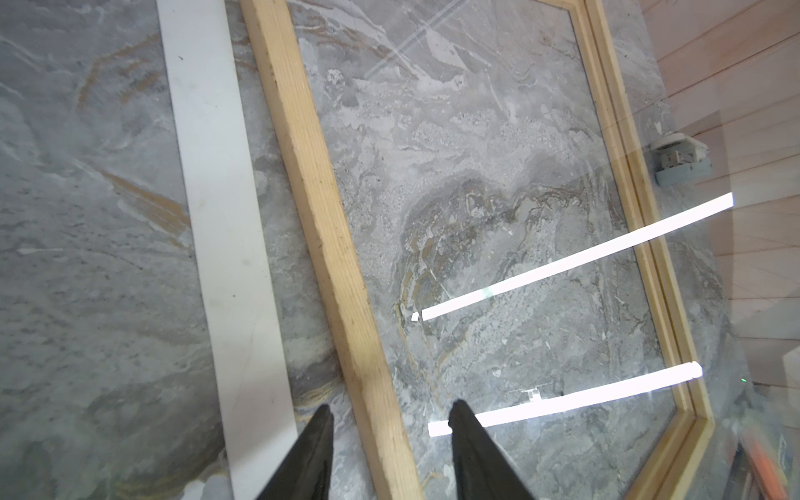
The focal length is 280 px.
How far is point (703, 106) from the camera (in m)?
0.420
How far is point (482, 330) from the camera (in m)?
0.174
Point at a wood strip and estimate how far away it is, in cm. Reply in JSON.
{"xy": [268, 19], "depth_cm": 12.3}
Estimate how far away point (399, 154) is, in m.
0.161
